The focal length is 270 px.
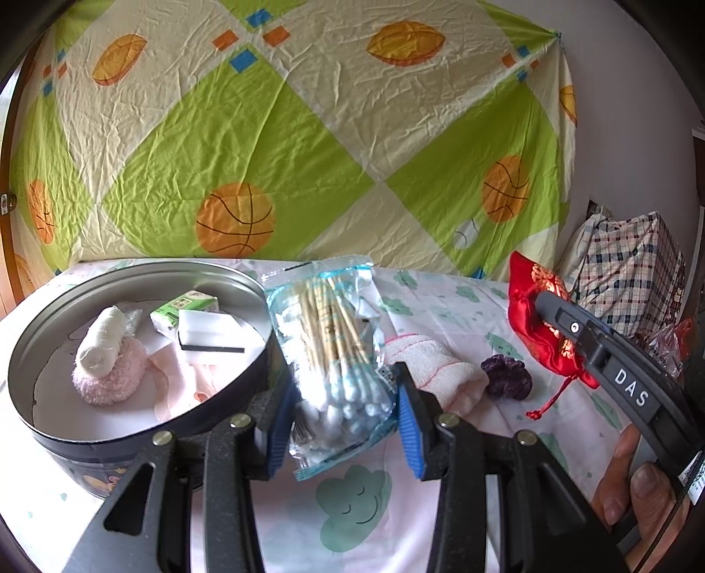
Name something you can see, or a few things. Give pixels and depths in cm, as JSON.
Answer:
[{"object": "round tin", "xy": [265, 348], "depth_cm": 16.5}]

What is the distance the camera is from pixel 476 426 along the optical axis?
0.643 feet

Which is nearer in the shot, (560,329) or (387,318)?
(560,329)

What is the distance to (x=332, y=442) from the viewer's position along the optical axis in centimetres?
9.4

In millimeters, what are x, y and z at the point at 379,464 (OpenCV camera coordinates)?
(24, 114, 163)

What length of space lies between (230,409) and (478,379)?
20.7cm

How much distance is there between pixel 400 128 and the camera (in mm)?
388

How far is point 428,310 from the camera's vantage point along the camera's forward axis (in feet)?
1.267

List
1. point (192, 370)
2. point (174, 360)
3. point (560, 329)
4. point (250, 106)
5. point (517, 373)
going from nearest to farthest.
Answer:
point (560, 329)
point (192, 370)
point (174, 360)
point (517, 373)
point (250, 106)

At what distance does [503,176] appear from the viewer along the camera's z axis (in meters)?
0.455

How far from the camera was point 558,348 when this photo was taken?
134 mm

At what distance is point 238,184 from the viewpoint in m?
0.394

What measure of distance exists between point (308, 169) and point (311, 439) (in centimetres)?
41.3

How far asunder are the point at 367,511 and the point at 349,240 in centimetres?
44.3

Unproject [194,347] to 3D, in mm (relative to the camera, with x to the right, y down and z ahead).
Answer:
(-111, 34, 175)

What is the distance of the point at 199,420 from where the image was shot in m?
0.112

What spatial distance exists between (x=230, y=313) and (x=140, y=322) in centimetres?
11.4

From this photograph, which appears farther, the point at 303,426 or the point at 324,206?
the point at 324,206
